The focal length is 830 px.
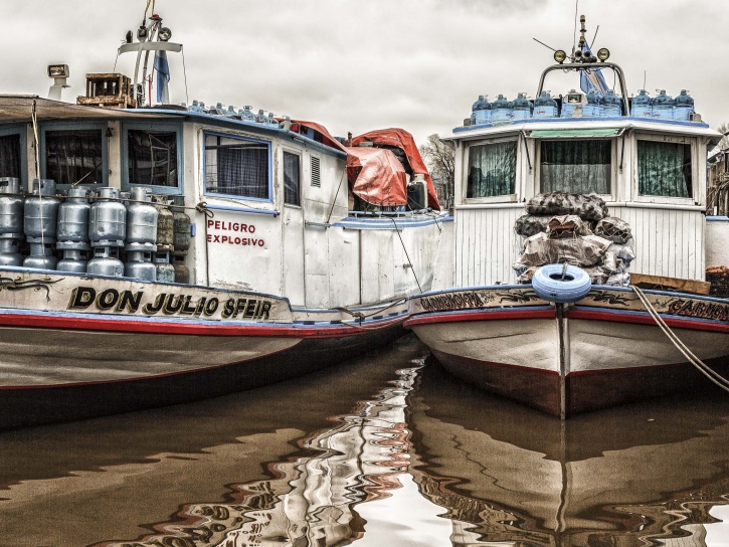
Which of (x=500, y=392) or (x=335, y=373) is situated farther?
(x=335, y=373)

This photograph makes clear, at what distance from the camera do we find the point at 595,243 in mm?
9753

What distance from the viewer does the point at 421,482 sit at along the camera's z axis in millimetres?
7117

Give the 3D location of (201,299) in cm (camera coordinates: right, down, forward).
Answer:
(-178, 28, 895)

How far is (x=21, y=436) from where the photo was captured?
8.01m

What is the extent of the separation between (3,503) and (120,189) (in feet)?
14.4

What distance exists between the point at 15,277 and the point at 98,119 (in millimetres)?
2773

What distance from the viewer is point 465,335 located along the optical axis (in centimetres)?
995

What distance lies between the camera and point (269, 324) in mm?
10078

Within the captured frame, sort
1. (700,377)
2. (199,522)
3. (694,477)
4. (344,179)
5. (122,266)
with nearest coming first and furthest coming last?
(199,522) < (694,477) < (122,266) < (700,377) < (344,179)

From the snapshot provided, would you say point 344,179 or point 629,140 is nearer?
point 629,140

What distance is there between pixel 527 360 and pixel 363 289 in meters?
4.94

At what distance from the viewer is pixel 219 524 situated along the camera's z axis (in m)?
5.94

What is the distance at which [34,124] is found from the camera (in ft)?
26.6

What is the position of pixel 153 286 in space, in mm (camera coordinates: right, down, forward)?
(-2171, 129, 8424)

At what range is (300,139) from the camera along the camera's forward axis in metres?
11.4

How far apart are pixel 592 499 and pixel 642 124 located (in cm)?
580

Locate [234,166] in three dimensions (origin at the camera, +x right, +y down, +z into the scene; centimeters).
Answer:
(-163, -134, 1032)

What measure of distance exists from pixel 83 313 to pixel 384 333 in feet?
23.0

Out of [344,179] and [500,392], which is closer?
[500,392]

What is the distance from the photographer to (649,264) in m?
11.1

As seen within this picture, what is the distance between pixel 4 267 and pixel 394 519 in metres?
4.21

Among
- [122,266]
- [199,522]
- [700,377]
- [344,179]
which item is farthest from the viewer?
[344,179]
